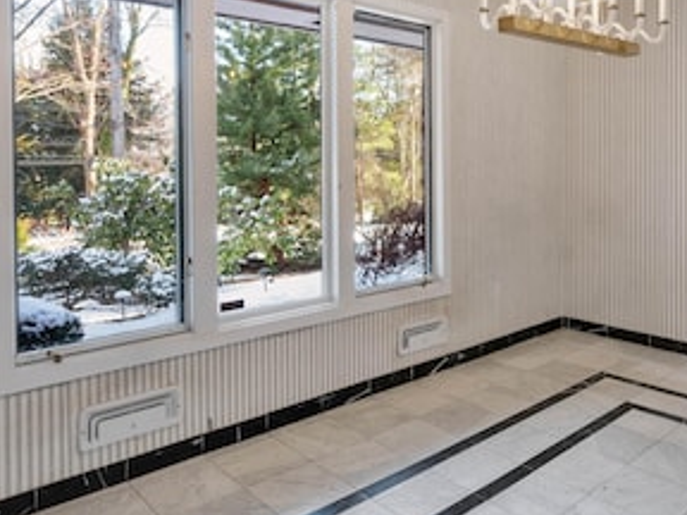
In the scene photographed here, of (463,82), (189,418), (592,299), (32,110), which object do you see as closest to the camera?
(32,110)

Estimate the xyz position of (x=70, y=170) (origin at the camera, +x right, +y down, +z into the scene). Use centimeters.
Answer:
(-121, -41, 292)

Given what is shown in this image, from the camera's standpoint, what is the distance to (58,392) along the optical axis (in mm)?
2926

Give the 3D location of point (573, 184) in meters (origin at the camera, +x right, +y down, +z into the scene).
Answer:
(1.96, -0.62, 5.03)

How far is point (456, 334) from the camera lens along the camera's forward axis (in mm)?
4438

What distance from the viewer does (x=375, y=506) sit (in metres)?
2.79

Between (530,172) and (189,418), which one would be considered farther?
(530,172)

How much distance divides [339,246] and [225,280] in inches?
27.5

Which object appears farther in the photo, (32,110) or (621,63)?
(621,63)

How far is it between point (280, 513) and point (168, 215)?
1.48 metres

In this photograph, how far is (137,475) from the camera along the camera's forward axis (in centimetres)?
317

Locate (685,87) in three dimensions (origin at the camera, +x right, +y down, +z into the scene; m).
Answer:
(2.54, -1.26, 4.21)

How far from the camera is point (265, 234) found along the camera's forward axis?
362 cm

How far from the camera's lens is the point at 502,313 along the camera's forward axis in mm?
4739

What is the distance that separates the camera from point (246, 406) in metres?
3.48

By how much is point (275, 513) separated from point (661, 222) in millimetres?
3452

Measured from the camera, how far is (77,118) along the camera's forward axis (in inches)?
114

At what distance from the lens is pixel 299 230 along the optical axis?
3749 millimetres

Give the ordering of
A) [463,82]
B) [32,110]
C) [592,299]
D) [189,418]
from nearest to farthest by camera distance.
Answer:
[32,110] → [189,418] → [463,82] → [592,299]

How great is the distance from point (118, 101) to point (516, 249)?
3069 mm

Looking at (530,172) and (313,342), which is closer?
(313,342)

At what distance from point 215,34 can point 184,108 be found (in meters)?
0.42

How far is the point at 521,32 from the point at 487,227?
2626 mm
